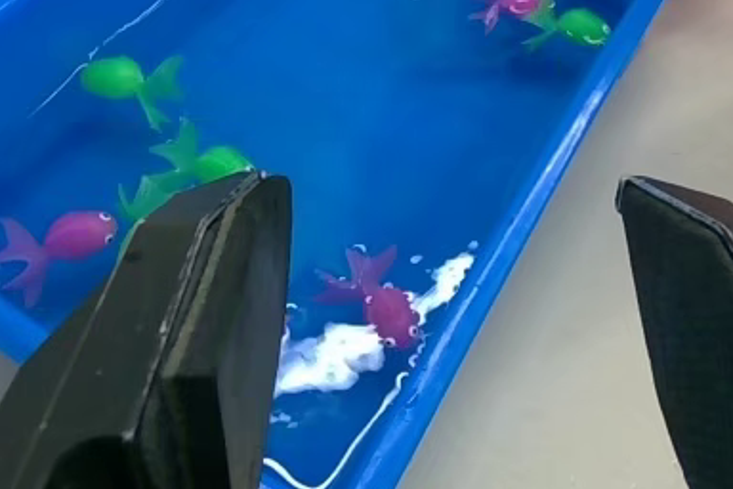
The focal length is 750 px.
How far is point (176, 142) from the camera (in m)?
0.280
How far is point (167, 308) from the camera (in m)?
0.062
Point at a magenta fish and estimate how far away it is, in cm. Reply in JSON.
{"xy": [81, 233], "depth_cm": 24.5}
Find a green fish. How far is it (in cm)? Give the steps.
Location: (109, 77)
Edges: (105, 57), (178, 99)
Apparent size = √((178 − 105)² + (99 − 57)²) = 84 px
Physical size ≈ 3.1 cm
Depth = focal length × physical size / apparent size = 750 × 3.1 / 84 = 27.7 cm
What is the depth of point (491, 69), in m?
0.332
